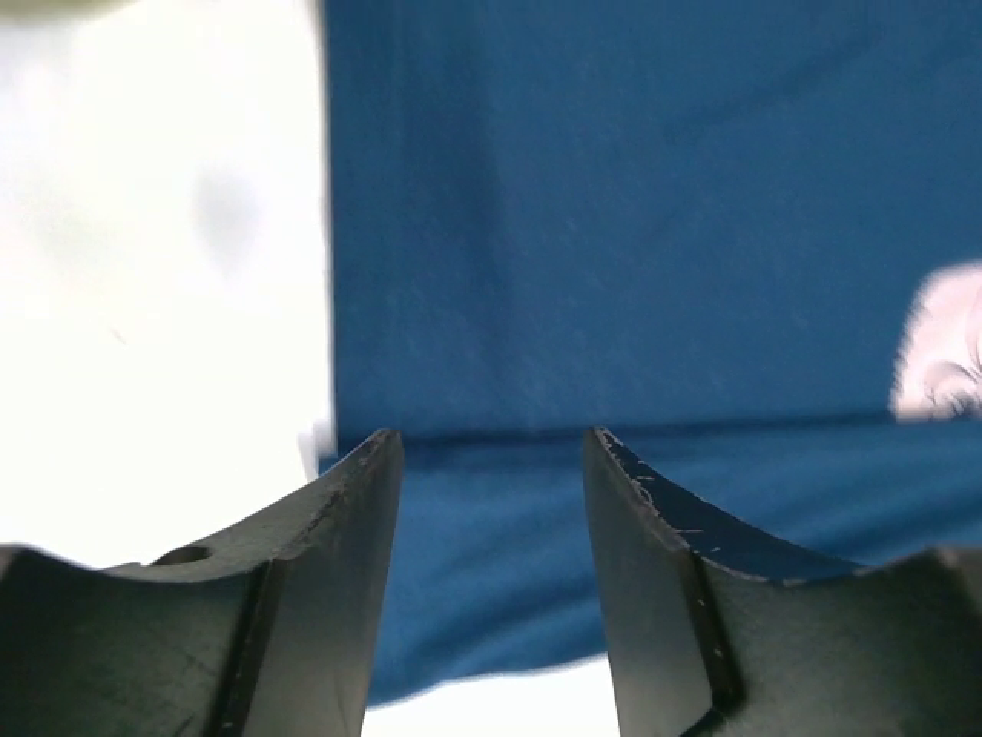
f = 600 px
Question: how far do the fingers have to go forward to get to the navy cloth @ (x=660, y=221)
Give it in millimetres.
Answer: Estimated 123 mm.

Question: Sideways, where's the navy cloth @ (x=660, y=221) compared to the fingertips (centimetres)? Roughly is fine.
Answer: 7 cm right to line up with the navy cloth @ (x=660, y=221).

